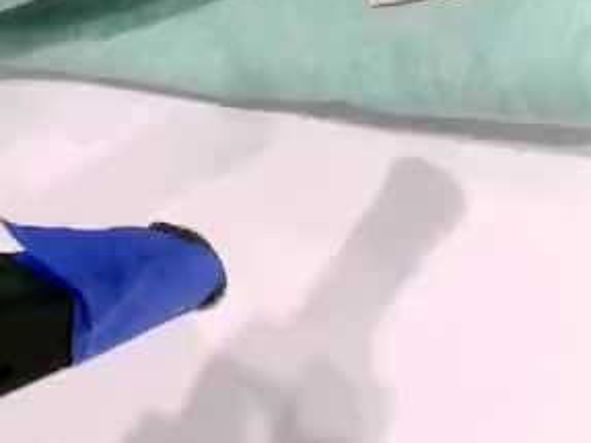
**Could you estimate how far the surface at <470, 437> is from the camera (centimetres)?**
Around 14.7 cm

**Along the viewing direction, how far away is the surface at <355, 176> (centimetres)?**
Around 17.3 cm

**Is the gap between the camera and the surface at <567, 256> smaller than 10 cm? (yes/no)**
No

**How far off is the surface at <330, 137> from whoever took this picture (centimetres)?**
Around 17.8 cm

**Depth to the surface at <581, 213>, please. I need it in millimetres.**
Around 148 mm

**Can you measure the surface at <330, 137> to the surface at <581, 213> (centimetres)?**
Around 5.3 cm

